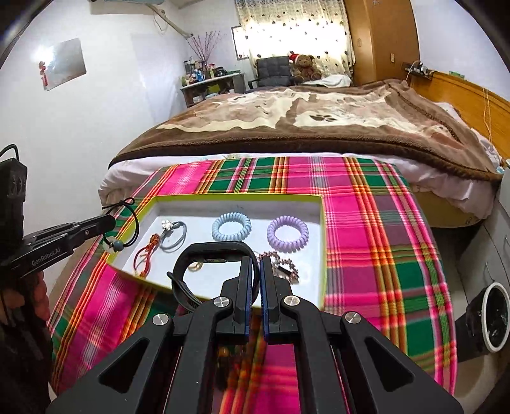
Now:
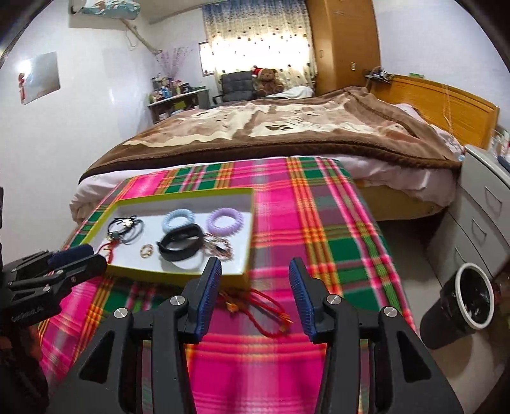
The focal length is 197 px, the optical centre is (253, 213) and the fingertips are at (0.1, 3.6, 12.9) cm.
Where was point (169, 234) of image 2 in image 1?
[221, 244]
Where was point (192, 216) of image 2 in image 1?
[248, 223]
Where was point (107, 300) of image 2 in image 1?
[146, 318]
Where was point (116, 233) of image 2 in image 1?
[154, 236]
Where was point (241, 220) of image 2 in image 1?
[307, 233]
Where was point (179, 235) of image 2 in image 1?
[234, 247]
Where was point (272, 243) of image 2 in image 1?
[341, 264]
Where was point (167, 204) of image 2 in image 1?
[215, 205]
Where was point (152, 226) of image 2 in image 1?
[197, 230]
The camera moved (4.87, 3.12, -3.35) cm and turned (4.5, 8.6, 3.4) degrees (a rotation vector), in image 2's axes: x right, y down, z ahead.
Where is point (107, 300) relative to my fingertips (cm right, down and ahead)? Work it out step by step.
Same point in image 1: (146, 318)
Lens distortion: large, but it mostly cancels out here
Corrected for the turn = (146, 318) rotated by (-4.5, -8.6, -3.4) degrees = (105, 359)
Parallax in y = 359 − 300 = 59 px
Pixels from centre = 359 − 213 = 146 px
Depth = (focal length × move down − pixels from centre × move ahead) / parallax = (197 × 3.12 − 146 × (-3.35)) / 59 = (614.64 − (-489.1)) / 59 = 1103.74 / 59 = 18.7 cm
Right of the camera ≈ -19.3 cm
Down from the camera ≈ 11.5 cm
Offset = (right, down, depth) − fingertips = (-19.3, 11.5, 18.7) − (0.1, 3.6, 12.9) = (-19.4, 7.9, 5.8) cm
Between the fingers? no
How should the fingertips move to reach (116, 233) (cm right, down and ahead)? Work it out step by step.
Same point in image 1: (154, 236)
Lens distortion: large, but it mostly cancels out here
Corrected for the turn = (154, 236) rotated by (-4.5, -8.6, -3.4) degrees = (114, 262)
Parallax in y = 262 − 233 = 29 px
Pixels from centre = 262 − 213 = 49 px
Depth = (focal length × move down − pixels from centre × move ahead) / parallax = (197 × 3.12 − 49 × (-3.35)) / 29 = (614.64 − (-164.15)) / 29 = 778.79 / 29 = 26.9 cm
Right of the camera ≈ -22.9 cm
Down from the camera ≈ 3.3 cm
Offset = (right, down, depth) − fingertips = (-22.9, 3.3, 26.9) − (0.1, 3.6, 12.9) = (-23.0, -0.3, 14.0) cm
Between the fingers? no
